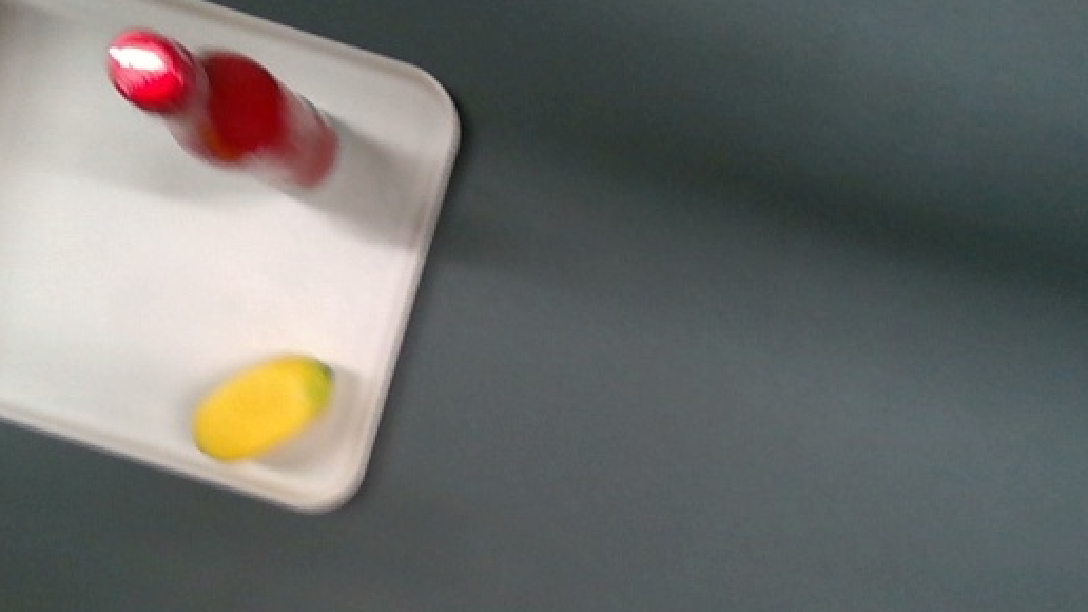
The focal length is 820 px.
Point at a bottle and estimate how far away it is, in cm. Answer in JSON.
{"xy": [224, 106], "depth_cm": 32.2}
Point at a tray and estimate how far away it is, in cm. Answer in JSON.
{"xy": [89, 275], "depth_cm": 48.5}
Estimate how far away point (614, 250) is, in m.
0.477
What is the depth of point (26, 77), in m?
0.470
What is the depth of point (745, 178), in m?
0.470
